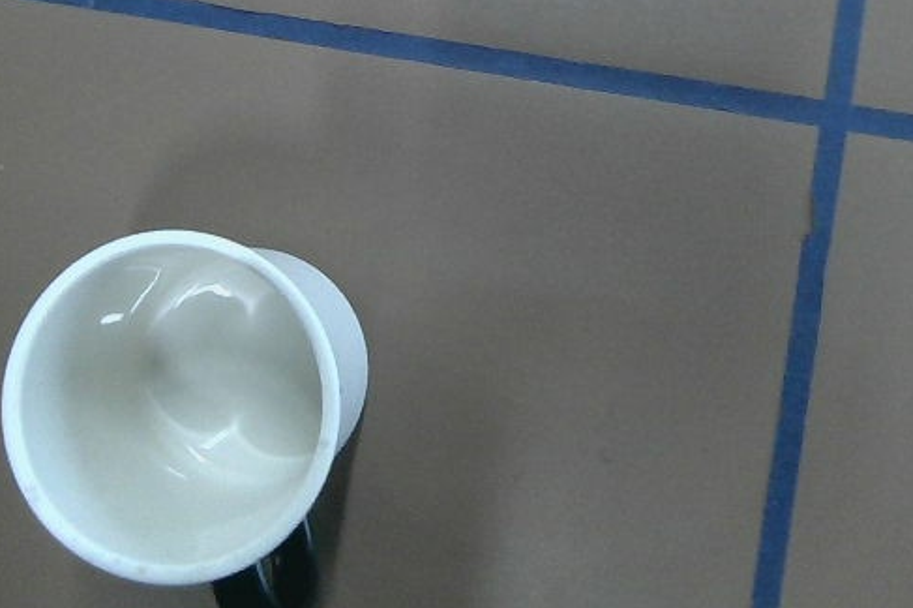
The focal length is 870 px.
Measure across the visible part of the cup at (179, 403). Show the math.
True size ≈ 9.5 cm
Endpoints: (133, 578), (223, 239)
Size in pixels = √((223 - 133)² + (578 - 239)²) = 351 px
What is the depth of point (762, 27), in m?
0.32
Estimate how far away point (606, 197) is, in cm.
32.3
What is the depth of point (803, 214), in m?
0.32
